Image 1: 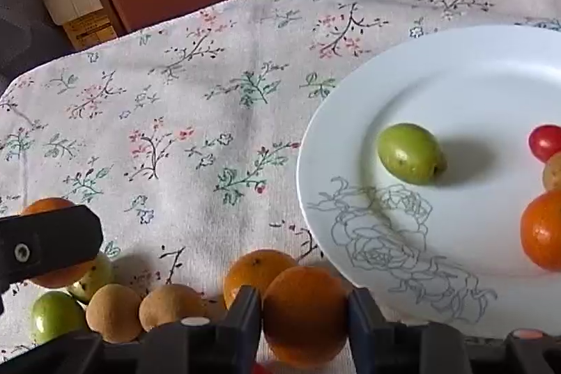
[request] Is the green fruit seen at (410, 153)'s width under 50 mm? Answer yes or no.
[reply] yes
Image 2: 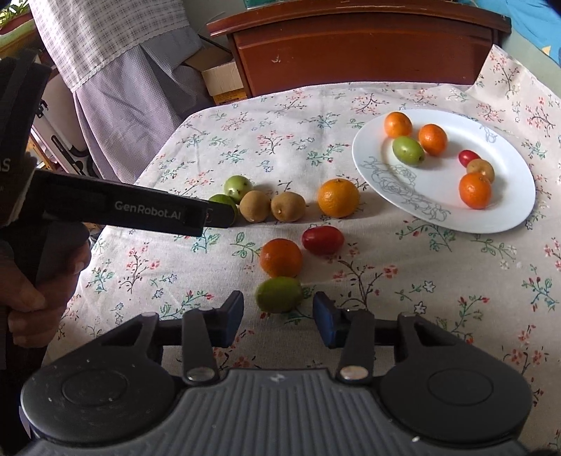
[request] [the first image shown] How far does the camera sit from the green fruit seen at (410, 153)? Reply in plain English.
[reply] Along the camera's viewing axis, the green fruit seen at (410, 153) is 229 mm out.
